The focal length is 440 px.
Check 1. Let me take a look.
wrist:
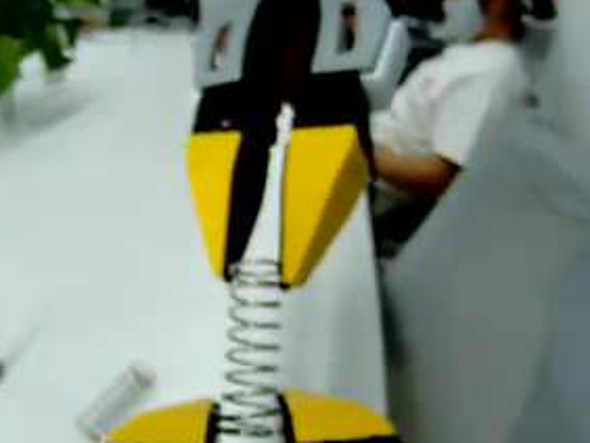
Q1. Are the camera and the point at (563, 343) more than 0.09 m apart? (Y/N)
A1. Y

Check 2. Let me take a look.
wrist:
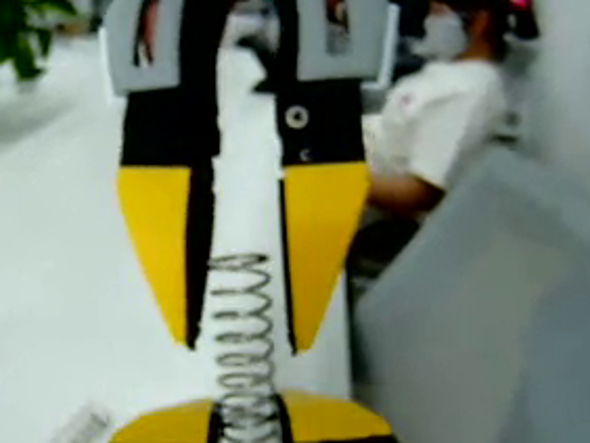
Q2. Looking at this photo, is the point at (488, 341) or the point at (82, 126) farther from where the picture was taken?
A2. point at (82, 126)

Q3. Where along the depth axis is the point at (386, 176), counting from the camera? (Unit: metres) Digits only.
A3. 0.903

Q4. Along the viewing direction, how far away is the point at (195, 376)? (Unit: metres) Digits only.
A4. 0.244

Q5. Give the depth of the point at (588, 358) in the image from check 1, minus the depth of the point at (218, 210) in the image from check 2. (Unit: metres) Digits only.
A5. -0.263

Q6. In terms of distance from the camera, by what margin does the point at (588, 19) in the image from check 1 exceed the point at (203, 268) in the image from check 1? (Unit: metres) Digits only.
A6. 1.084

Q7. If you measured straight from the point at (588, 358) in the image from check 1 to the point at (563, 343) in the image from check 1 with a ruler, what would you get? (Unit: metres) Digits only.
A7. 0.016

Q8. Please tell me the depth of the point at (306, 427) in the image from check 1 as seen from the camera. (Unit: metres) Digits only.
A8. 0.092

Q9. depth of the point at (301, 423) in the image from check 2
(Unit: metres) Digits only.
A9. 0.093

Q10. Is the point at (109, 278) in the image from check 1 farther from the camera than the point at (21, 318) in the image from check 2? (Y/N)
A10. Y

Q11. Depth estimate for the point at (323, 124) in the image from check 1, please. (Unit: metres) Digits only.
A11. 0.132

